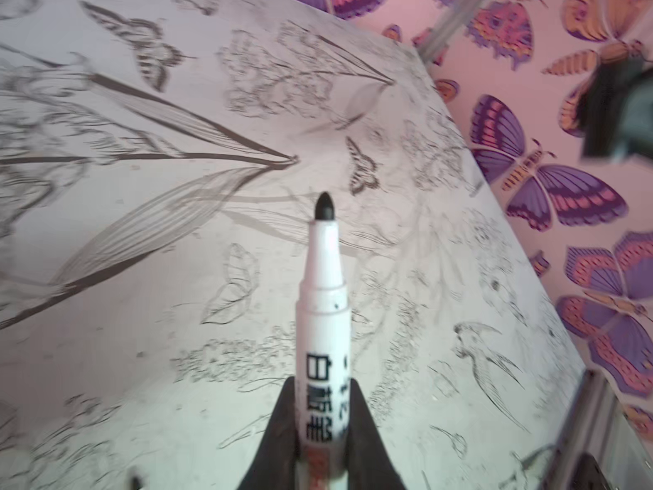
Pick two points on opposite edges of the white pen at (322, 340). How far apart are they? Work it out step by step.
Physical size ~ 1.2 cm
Opposite edges: (296, 340), (350, 341)
Apparent size = sqrt((350 - 296)**2 + (341 - 340)**2) = 54 px
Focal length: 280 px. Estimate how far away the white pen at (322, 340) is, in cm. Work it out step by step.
Distance from the camera = focal length * physical size / apparent size = 280 * 1.2 / 54 = 6.2 cm
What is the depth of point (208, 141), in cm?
26.6
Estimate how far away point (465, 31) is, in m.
0.617
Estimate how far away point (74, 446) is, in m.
0.151
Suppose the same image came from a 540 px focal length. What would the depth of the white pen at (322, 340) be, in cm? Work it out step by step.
Distance from the camera = focal length * physical size / apparent size = 540 * 1.2 / 54 = 12.0 cm
